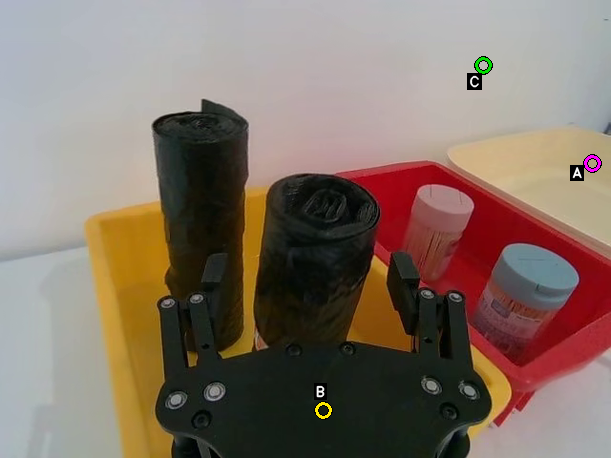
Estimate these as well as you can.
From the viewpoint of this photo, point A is 63.6 centimeters away.
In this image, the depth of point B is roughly 10.7 centimeters.
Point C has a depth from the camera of 49.6 centimeters.
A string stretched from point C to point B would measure 52.8 centimeters.
